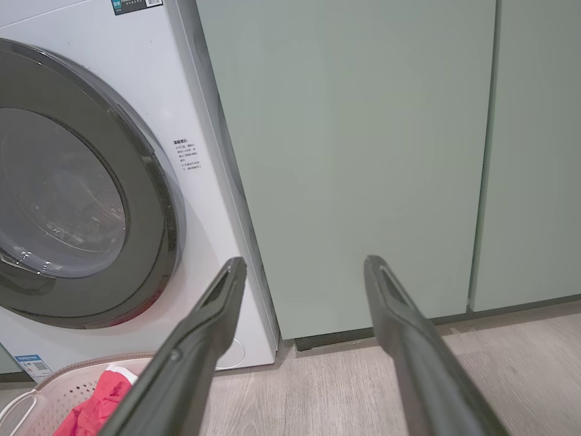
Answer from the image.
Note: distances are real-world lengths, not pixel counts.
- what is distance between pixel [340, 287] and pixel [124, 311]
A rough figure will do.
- 42 cm
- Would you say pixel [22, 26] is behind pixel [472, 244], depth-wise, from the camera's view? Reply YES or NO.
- NO
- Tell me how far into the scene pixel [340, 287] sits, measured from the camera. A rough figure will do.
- 60 cm
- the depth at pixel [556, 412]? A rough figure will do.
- 47 cm
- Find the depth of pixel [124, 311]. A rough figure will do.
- 55 cm
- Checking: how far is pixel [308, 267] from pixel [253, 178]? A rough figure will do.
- 20 cm
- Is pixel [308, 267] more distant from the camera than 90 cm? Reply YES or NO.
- NO
